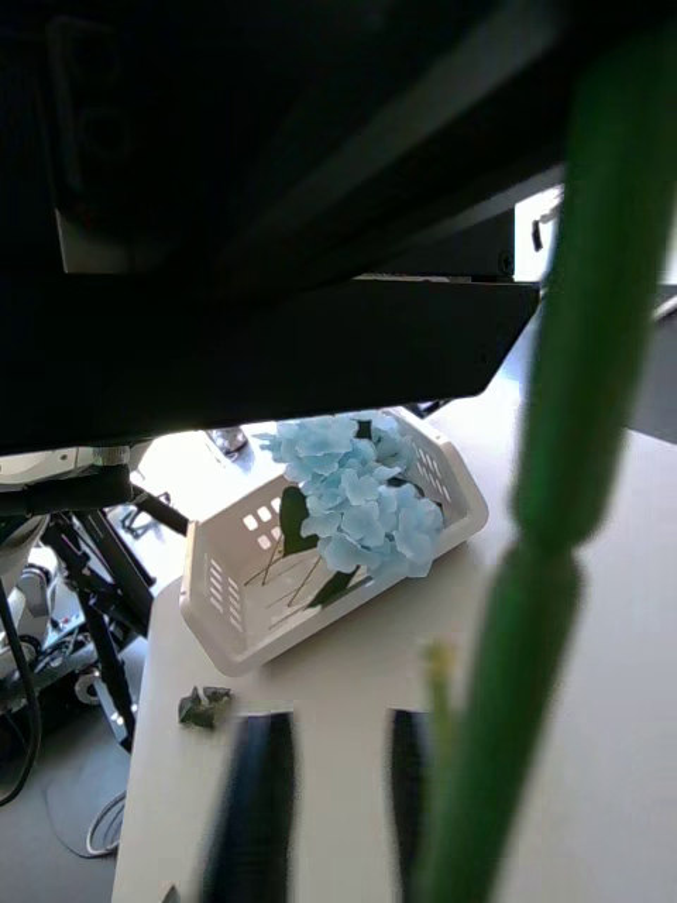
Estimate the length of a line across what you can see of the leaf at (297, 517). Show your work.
Physical size ~ 7.7 cm
Opposite edges: (295, 485), (300, 550)
Apparent size = sqrt((300 - 295)**2 + (550 - 485)**2) = 65 px
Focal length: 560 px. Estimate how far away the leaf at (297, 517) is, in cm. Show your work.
Depth = focal length * physical size / apparent size = 560 * 7.7 / 65 = 66.3 cm
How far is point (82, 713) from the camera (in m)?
2.28
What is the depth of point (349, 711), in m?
0.54
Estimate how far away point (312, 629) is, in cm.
63.2
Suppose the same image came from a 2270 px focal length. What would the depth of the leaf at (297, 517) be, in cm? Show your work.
Depth = focal length * physical size / apparent size = 2270 * 7.7 / 65 = 268.9 cm
